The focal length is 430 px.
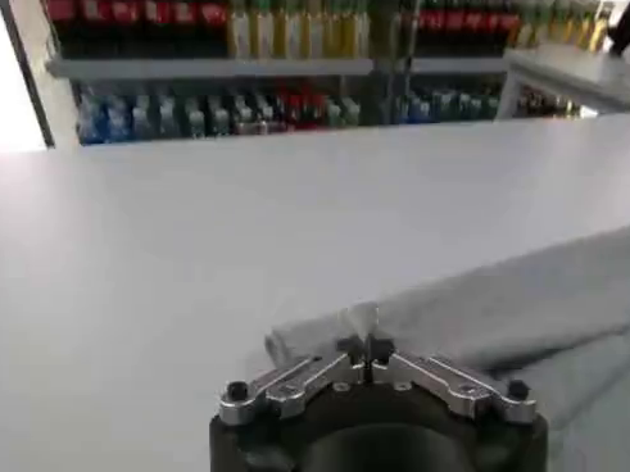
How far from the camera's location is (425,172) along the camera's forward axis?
0.502 metres

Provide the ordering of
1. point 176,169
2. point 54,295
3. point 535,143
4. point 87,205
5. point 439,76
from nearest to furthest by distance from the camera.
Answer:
1. point 54,295
2. point 87,205
3. point 176,169
4. point 535,143
5. point 439,76

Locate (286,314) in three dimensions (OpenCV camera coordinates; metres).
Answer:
(-0.019, 0.055, 0.297)

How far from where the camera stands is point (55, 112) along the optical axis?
1158 mm

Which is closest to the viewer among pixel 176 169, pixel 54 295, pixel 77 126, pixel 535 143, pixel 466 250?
pixel 54 295

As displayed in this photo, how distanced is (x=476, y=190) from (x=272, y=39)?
0.965m

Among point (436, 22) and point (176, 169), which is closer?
point (176, 169)

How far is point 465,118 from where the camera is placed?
154.3 cm

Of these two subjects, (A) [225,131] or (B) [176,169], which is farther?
(A) [225,131]

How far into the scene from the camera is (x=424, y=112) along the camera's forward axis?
146.5cm

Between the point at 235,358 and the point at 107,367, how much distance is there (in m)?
0.075

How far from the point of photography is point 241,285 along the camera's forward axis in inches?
12.68

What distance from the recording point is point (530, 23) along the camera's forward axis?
1432mm

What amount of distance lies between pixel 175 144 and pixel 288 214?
0.216 meters

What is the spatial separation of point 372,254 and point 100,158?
0.338 meters

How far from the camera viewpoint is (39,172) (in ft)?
1.516

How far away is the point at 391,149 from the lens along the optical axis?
1.830 feet

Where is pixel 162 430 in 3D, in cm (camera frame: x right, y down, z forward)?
(-8.0, 10.2, 22.4)

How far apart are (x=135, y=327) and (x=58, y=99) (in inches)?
45.84

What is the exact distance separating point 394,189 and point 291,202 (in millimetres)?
117

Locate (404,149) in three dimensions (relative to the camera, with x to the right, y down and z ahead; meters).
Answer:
(0.120, -0.115, 0.560)

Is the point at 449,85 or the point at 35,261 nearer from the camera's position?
the point at 35,261

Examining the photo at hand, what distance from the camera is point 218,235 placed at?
37.7 centimetres
